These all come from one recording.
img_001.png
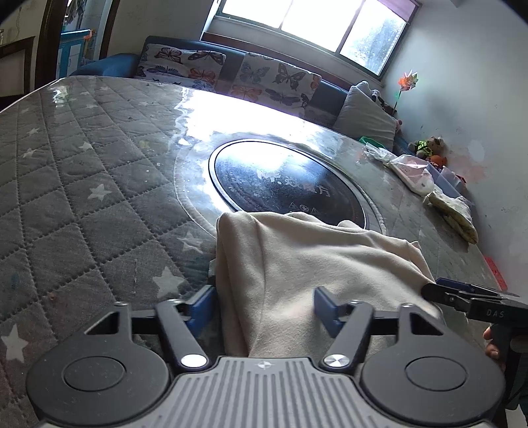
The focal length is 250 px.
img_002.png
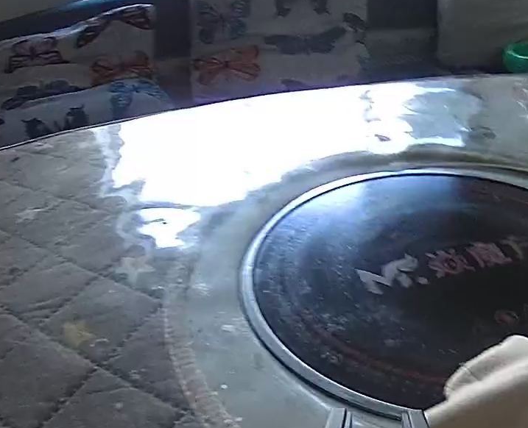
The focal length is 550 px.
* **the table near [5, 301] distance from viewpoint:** 30.4 cm
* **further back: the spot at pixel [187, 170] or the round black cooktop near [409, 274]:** the spot at pixel [187, 170]
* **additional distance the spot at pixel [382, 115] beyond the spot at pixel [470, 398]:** 34.0 cm
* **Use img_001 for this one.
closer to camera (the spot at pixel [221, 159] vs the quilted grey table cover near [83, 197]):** the quilted grey table cover near [83, 197]
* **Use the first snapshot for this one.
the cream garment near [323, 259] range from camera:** 19.8 cm
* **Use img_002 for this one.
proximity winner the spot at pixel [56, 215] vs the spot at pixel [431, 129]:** the spot at pixel [56, 215]
